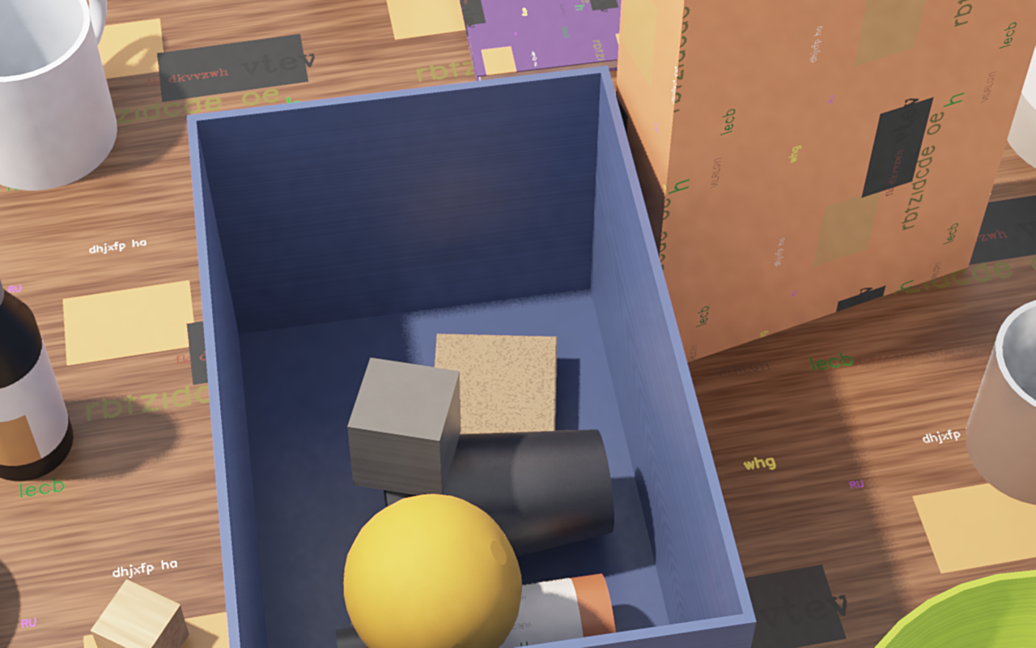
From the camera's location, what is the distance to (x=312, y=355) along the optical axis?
100.5 centimetres

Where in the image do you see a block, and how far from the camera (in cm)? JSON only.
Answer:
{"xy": [405, 428], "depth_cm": 83.9}

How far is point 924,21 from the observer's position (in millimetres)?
858

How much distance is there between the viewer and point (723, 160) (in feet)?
2.886

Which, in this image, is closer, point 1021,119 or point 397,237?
point 397,237

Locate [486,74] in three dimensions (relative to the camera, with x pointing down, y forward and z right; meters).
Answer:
(-0.148, 1.120, -0.019)

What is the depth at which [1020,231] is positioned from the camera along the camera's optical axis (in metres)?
1.060

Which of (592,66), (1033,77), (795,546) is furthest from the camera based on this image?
(592,66)

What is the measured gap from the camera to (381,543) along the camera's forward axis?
77.1cm

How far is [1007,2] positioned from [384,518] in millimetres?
373

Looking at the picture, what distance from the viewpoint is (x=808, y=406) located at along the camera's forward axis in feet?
3.244

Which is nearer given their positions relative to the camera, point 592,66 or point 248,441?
point 248,441

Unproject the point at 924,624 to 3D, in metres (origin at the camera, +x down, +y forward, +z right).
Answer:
(0.132, 0.834, 0.179)

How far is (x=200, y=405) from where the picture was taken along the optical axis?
3.245ft

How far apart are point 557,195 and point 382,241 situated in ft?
0.305

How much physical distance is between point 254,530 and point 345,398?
3.92 inches

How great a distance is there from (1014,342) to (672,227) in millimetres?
190

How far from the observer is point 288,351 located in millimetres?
1006
